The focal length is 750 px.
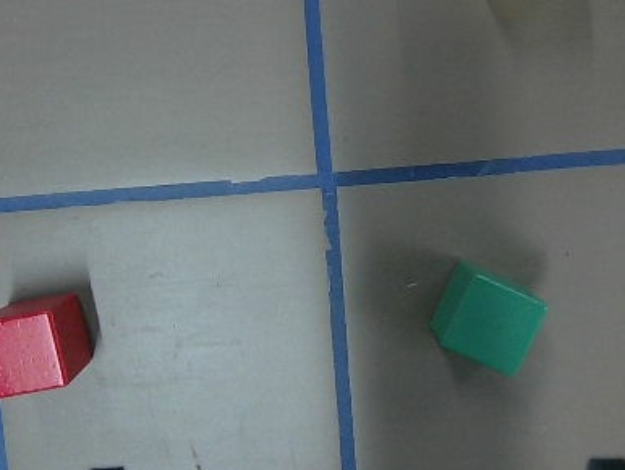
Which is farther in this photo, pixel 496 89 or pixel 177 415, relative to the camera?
pixel 177 415

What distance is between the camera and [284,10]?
1.558 ft

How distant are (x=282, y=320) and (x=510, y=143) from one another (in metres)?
0.190

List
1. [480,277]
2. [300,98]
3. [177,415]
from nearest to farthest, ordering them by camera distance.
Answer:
[480,277]
[300,98]
[177,415]

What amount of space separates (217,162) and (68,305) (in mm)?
133

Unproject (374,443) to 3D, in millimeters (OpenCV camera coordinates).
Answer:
(42, 142, 519)

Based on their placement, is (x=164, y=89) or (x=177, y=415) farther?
(x=177, y=415)

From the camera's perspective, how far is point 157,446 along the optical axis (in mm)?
520

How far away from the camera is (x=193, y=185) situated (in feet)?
1.614

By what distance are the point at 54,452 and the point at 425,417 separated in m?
0.257

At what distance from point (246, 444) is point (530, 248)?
23.3cm

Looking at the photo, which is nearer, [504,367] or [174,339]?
[504,367]

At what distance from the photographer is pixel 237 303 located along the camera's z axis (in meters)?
0.504

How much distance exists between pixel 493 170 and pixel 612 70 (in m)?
0.098

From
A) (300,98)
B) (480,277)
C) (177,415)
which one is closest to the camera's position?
(480,277)

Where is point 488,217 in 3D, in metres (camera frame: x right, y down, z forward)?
(0.115, -0.011, 0.496)

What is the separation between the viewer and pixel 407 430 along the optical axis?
0.518m

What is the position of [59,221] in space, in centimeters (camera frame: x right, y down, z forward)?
(-16.9, -0.9, 49.5)

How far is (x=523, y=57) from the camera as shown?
1.576 feet

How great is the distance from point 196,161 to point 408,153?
0.139 m

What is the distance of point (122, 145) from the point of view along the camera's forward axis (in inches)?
19.19

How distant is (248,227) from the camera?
1.629 feet

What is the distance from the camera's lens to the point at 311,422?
1.697ft
